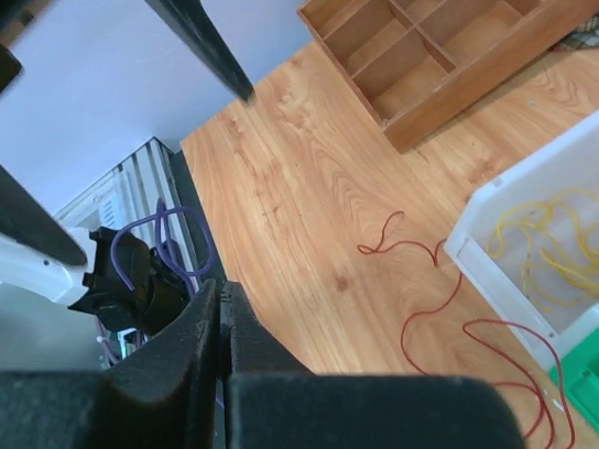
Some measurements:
Depth order question: does the wooden divider tray near [442, 35] come after the spot at pixel [531, 349] going away from the camera? Reply YES or NO. -> YES
Depth to the spot at pixel [218, 149], please. Answer in mm. -> 652mm
What's the range from the camera to the spot at pixel [33, 181], in mm? -> 705mm
Is the spot at pixel [513, 34] more remote from the camera than the spot at pixel [585, 374]? Reply YES or NO. -> YES
Estimate how far from the lens the spot at pixel [279, 230] is. Answer in mm. -> 543mm
What depth would a depth sensor at the camera report for the spot at pixel [488, 316], in mm? -> 407mm
What's the as-the-crow-flies distance from the wooden divider tray near [442, 35] to the spot at pixel [33, 181], in mm? -> 612mm
